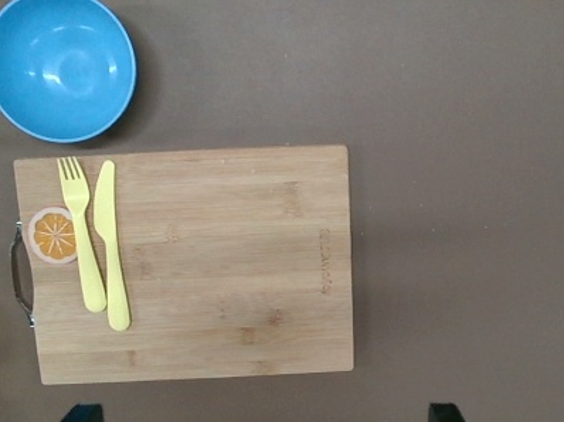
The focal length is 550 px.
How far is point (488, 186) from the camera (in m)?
0.57
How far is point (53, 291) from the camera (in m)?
0.56
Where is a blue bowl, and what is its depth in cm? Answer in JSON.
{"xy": [60, 67], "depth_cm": 52.4}
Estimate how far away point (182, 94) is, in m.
0.55
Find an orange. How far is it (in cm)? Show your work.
Location: (50, 231)
Opposite edges: (52, 207), (52, 262)
Apparent size = 262 - 207 = 55 px
Physical size ≈ 5.6 cm
Depth = focal length * physical size / apparent size = 550 * 5.6 / 55 = 56.0 cm
